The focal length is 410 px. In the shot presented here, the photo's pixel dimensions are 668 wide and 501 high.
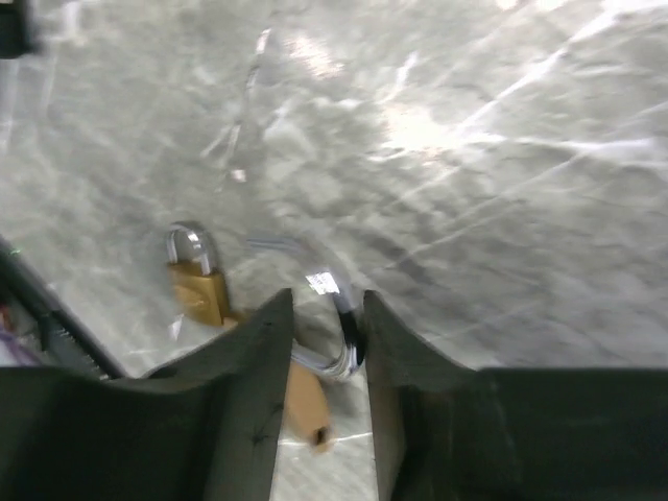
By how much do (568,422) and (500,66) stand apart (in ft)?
0.349

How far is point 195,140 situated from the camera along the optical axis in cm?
18.9

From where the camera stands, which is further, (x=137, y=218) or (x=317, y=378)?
(x=137, y=218)

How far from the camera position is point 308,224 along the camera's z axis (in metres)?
0.172

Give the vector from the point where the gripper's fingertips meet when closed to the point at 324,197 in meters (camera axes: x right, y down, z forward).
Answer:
(-0.002, -0.038, 0.013)

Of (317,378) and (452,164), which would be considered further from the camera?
(317,378)

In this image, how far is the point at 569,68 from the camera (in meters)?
0.104

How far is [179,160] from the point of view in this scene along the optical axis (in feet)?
0.659

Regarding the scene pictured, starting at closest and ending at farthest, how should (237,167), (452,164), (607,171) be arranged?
(607,171)
(452,164)
(237,167)

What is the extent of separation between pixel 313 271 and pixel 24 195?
0.278 metres

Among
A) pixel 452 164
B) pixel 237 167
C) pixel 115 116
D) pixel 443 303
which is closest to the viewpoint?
pixel 452 164

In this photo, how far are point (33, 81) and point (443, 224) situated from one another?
0.259 m

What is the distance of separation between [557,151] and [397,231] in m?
0.059

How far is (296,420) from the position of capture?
201 mm

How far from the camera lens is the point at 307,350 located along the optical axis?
7.94 inches

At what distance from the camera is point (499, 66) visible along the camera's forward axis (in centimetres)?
11.2

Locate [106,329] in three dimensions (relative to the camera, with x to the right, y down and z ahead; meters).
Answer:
(-0.194, 0.067, 0.337)

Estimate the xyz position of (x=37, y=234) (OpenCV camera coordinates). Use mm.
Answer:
(-253, -12, 337)

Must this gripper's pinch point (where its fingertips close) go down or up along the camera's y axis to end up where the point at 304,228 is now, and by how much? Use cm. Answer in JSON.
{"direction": "up", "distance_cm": 2.7}

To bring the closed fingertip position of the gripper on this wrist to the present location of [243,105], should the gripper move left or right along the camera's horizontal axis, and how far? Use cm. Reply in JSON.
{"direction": "left", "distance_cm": 3.4}

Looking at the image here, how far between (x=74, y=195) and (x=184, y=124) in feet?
0.455

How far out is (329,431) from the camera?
21.5cm

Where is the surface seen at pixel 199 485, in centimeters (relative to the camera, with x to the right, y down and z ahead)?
(-2.1, 3.5, 6.1)

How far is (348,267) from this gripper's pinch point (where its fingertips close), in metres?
0.025

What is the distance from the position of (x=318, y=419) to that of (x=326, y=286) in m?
0.070

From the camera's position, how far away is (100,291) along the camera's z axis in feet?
1.027

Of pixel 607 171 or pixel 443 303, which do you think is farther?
pixel 443 303
